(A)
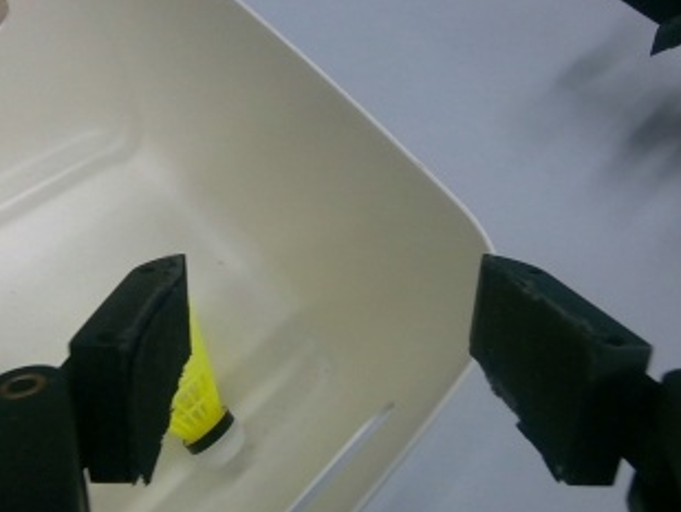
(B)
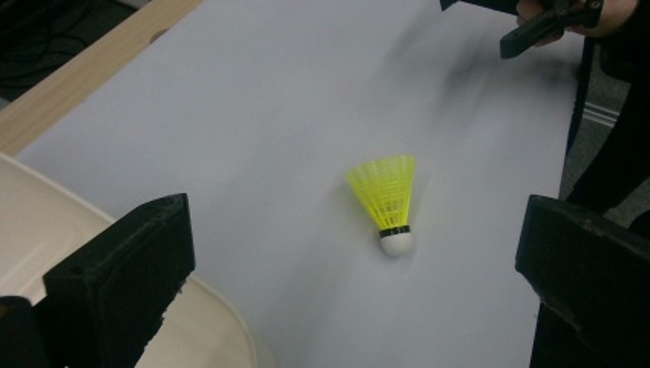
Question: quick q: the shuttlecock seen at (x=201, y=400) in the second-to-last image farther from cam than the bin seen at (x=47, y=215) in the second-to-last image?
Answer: No

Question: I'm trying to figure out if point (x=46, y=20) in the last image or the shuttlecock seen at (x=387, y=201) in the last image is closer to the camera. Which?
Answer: The shuttlecock seen at (x=387, y=201) in the last image is the nearer one.

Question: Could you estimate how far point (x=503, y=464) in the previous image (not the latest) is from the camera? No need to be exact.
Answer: The depth is 287mm.

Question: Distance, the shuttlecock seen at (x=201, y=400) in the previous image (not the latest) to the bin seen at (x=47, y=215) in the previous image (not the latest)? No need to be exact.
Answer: I'd say 151mm.

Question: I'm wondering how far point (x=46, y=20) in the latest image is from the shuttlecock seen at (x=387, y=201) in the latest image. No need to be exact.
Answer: Roughly 2110mm.

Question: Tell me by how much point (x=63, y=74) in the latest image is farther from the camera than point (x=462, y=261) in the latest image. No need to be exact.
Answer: My estimate is 136mm.

